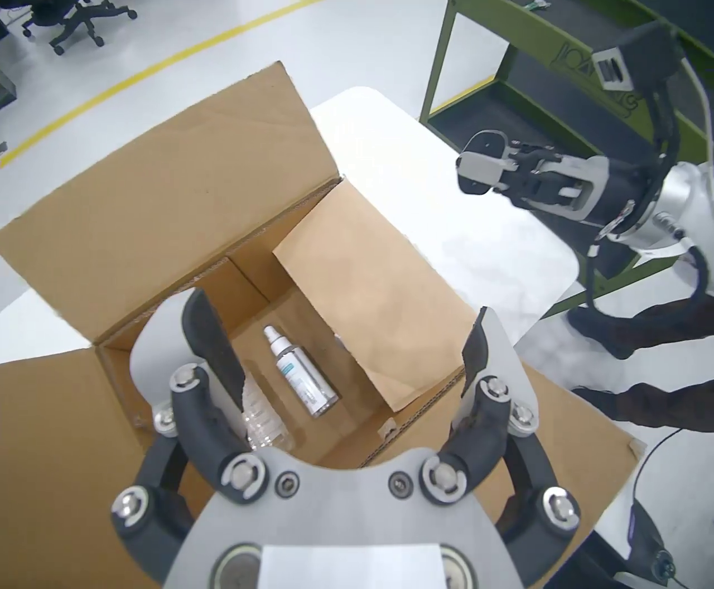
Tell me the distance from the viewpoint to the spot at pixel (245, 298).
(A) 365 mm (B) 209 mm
(A) 365 mm

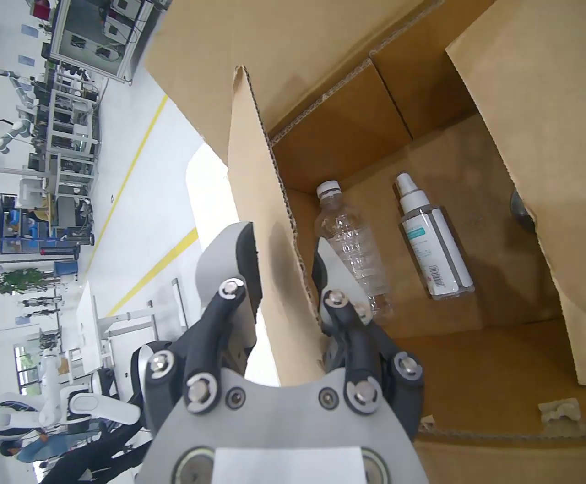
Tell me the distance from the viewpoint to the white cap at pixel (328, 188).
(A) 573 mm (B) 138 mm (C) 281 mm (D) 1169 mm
(C) 281 mm

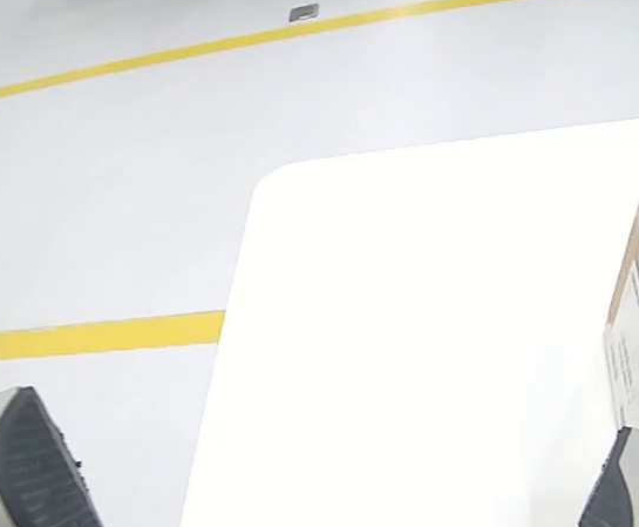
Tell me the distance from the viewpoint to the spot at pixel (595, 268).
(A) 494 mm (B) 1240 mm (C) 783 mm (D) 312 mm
(A) 494 mm

